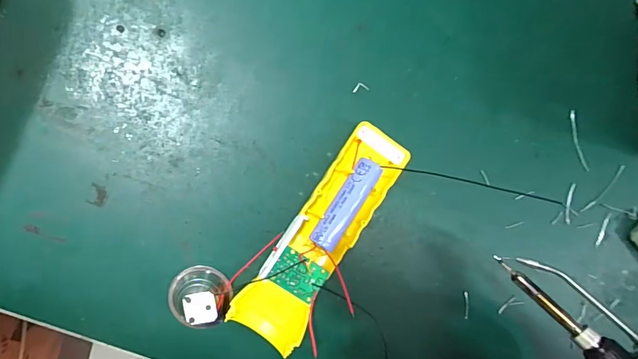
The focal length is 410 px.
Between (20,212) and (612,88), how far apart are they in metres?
0.43

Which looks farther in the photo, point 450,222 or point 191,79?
point 450,222

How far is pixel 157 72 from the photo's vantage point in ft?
0.91

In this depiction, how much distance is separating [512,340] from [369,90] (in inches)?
8.74

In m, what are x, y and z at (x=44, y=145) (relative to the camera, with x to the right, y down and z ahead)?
(-0.184, -0.023, 0.263)

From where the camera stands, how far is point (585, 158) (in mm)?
332

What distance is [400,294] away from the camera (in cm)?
31.2

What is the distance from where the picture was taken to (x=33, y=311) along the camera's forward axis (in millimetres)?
263

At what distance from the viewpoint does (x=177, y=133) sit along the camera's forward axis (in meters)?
0.28

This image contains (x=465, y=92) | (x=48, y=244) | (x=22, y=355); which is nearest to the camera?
(x=48, y=244)

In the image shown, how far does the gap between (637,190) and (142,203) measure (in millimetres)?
375

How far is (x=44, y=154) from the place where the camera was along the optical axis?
0.26 metres

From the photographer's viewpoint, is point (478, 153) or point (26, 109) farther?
point (478, 153)

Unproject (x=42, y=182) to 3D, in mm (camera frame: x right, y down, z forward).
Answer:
(-187, 2, 263)

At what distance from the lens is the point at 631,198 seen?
13.46 inches

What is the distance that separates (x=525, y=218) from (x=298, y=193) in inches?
6.91

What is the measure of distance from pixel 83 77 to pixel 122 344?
186 mm

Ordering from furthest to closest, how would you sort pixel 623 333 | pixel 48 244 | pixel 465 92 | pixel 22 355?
pixel 22 355
pixel 465 92
pixel 48 244
pixel 623 333

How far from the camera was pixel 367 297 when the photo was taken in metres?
0.31

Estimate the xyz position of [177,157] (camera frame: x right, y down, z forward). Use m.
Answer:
(-0.099, -0.015, 0.280)

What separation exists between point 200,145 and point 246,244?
0.08 m

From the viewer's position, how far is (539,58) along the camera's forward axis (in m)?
0.32

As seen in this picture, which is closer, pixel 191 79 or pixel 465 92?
pixel 191 79
